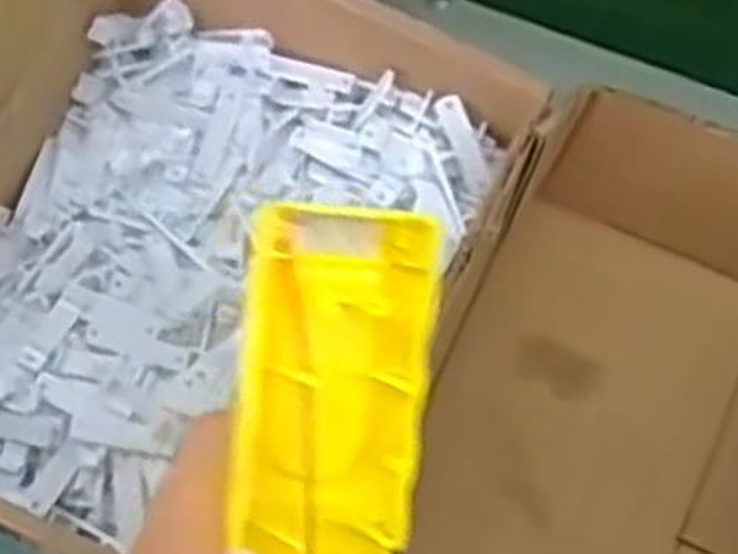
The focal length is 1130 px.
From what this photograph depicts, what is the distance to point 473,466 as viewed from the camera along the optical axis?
0.42 metres

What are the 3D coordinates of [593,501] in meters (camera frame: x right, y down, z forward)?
(0.079, 0.080, 0.411)

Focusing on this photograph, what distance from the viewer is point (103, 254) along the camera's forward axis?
410mm

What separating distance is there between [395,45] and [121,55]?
0.11 m

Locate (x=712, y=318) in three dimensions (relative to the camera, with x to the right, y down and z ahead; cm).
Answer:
(12.4, 1.6, 43.4)

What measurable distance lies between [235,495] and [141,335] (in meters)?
0.16

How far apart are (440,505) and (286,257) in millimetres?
192

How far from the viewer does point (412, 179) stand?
0.41 m

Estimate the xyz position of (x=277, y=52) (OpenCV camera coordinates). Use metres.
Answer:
(-0.035, -0.084, 0.427)

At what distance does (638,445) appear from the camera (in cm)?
41.7

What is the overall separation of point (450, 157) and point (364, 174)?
0.03 m

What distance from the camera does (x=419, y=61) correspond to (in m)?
0.41

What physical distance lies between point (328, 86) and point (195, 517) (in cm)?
21.8

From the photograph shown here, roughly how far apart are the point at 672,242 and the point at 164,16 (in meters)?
0.21

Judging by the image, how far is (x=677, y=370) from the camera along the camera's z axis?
427 mm

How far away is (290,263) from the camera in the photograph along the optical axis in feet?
0.82

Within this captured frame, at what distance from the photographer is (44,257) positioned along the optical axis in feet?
1.32

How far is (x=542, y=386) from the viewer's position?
42.4 centimetres
